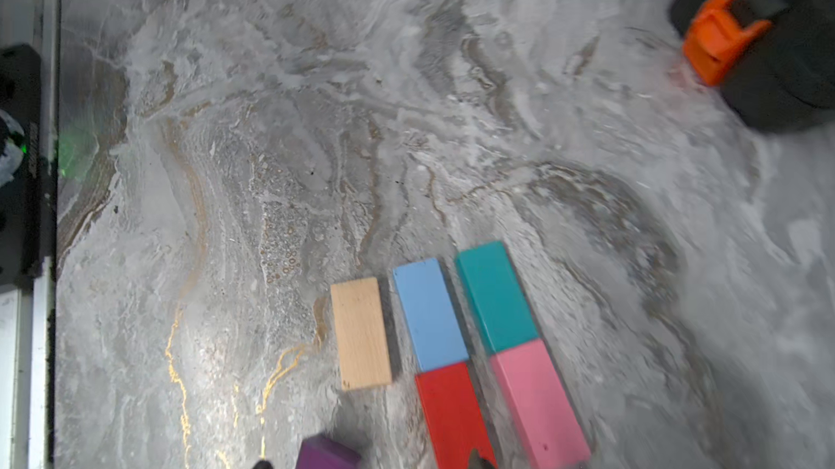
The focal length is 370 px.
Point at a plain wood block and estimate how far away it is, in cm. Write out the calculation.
Pixel: (355, 297)
Endpoints: (336, 337), (385, 330)
Apparent size = √((385 − 336)² + (337 − 330)²) = 49 px
Physical size ≈ 2.9 cm
Distance = focal length × physical size ÷ apparent size = 370 × 2.9 ÷ 49 = 21.9 cm
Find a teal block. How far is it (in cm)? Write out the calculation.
Pixel: (498, 303)
Endpoints: (479, 246), (514, 346)
Apparent size = √((514 − 479)² + (346 − 246)²) = 106 px
Physical size ≈ 5.9 cm
Distance = focal length × physical size ÷ apparent size = 370 × 5.9 ÷ 106 = 20.6 cm
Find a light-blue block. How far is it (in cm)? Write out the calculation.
Pixel: (440, 346)
Endpoints: (406, 321), (452, 307)
Apparent size = √((452 − 406)² + (321 − 307)²) = 48 px
Physical size ≈ 2.8 cm
Distance = focal length × physical size ÷ apparent size = 370 × 2.8 ÷ 48 = 21.6 cm
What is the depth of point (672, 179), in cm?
25.7
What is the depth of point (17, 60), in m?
0.288
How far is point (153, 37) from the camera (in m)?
0.303
